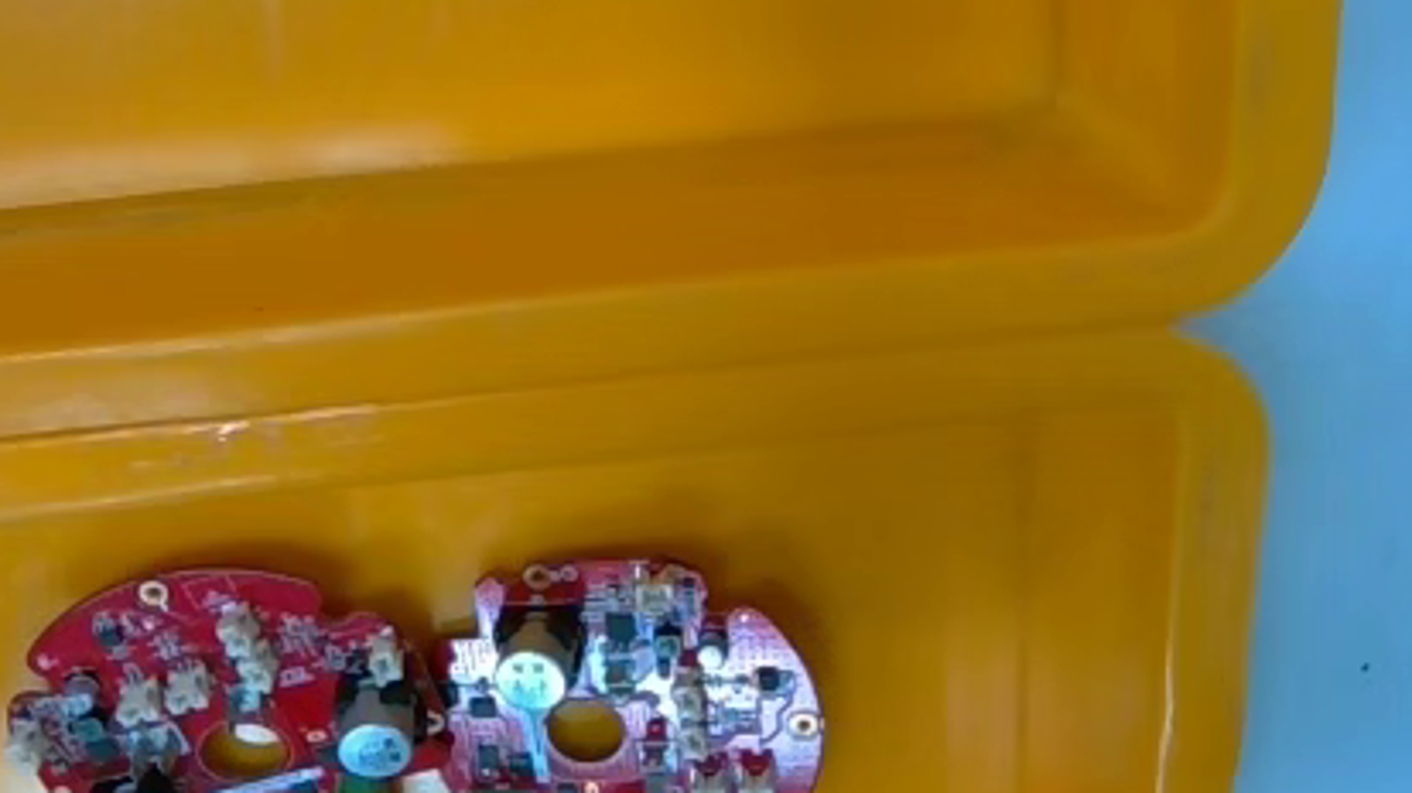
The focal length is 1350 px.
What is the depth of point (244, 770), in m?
0.31
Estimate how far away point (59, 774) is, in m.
0.30
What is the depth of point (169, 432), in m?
0.22
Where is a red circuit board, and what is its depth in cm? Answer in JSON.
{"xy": [237, 699], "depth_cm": 29.2}
